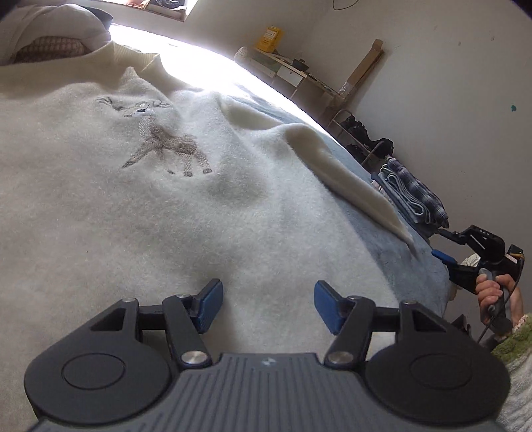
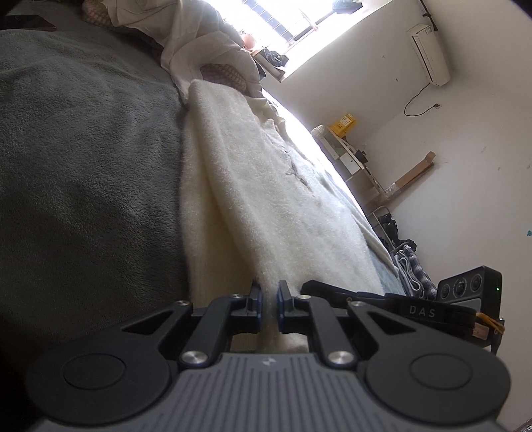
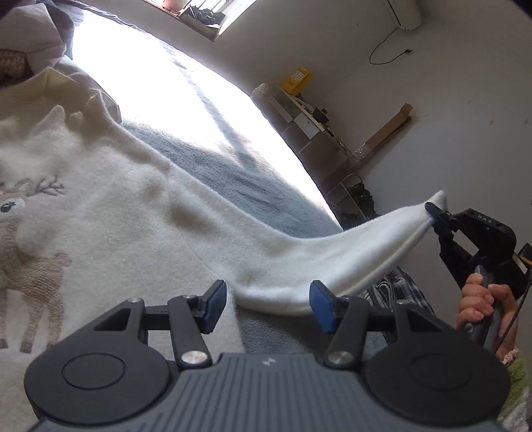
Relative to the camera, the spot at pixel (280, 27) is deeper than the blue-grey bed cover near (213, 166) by 113.8 centimetres.
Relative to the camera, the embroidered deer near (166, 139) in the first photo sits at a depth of 23.7 centimetres.
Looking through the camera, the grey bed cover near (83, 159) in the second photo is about 13.7 centimetres away.
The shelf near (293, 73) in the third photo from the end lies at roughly 167.3 centimetres from the camera.
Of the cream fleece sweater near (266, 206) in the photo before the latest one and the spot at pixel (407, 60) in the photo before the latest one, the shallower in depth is the cream fleece sweater near (266, 206) in the photo before the latest one.
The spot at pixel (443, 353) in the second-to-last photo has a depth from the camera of 5.3 centimetres.
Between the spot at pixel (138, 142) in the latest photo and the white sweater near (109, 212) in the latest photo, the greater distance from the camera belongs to the spot at pixel (138, 142) in the latest photo.
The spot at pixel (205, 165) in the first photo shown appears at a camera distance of 23.8 centimetres.
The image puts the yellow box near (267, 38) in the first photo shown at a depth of 179.0 centimetres.
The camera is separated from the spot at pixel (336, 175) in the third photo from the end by 41.8 centimetres.
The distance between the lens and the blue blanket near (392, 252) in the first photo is 37.6 centimetres.
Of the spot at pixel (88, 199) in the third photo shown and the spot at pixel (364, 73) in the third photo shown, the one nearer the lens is the spot at pixel (88, 199) in the third photo shown.
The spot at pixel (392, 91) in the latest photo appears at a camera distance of 175.7 centimetres.
